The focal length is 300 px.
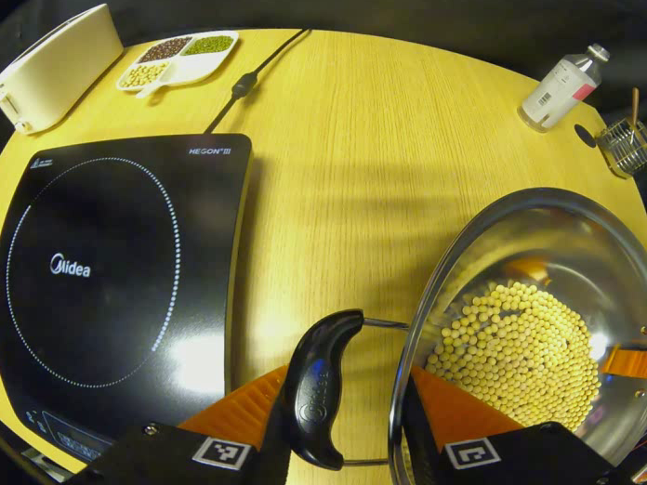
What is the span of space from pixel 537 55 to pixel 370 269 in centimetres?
51.6

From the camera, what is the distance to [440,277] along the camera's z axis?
0.128 m

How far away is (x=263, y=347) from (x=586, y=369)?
28.8cm

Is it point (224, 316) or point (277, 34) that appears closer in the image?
point (224, 316)

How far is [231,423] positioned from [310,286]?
14.8cm

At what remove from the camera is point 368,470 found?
0.558ft

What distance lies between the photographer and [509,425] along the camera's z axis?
0.071m

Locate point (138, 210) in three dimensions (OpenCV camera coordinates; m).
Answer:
(-0.142, -0.028, 0.195)

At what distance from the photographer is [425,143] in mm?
284

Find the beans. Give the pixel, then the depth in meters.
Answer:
(517, 355), 0.178 meters

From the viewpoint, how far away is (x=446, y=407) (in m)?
0.092

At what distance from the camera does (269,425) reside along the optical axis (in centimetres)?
9.0

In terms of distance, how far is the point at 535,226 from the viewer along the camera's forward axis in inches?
6.53

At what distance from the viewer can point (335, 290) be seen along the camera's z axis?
228mm

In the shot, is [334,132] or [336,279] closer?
[336,279]

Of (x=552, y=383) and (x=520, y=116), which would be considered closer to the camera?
(x=552, y=383)

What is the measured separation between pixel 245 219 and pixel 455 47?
45.3 cm

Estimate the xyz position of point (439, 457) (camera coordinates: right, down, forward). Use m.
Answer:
(0.033, 0.075, 0.062)

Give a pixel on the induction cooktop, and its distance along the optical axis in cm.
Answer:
(118, 277), 17.8 cm
